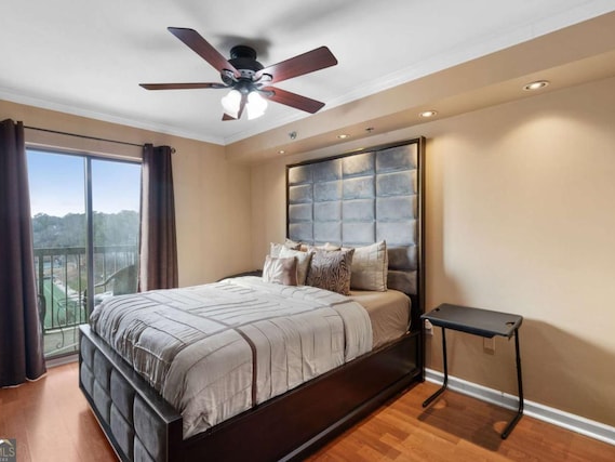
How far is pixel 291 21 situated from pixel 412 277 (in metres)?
2.25

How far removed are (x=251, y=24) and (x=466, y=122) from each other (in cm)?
191

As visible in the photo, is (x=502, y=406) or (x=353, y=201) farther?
(x=353, y=201)

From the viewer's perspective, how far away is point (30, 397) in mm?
2517

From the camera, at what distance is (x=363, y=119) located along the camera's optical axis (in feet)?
9.42

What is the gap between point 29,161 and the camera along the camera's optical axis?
3.02 m

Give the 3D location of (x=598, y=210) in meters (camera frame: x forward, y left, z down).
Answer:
(2.22, -1.93, -0.14)

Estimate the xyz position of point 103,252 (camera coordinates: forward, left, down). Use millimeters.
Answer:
(3505, 2321, 245)

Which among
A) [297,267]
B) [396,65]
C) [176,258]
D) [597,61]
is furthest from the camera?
[176,258]

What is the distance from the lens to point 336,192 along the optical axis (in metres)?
3.57

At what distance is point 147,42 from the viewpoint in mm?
2082

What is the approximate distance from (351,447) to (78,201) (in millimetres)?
3492

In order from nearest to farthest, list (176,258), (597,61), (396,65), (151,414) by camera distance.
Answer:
(151,414) → (597,61) → (396,65) → (176,258)

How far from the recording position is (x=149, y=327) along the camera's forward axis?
185 centimetres

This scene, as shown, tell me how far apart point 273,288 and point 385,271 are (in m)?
1.03

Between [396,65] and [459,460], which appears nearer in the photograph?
[459,460]

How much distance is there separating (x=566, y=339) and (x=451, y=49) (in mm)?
2199

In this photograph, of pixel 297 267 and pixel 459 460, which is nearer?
pixel 459 460

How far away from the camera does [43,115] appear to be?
2.95m

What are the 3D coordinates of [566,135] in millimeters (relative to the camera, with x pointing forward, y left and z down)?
(2320, -1811, -666)

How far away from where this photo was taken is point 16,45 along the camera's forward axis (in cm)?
206

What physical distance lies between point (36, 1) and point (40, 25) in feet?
0.79

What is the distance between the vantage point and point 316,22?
193 cm
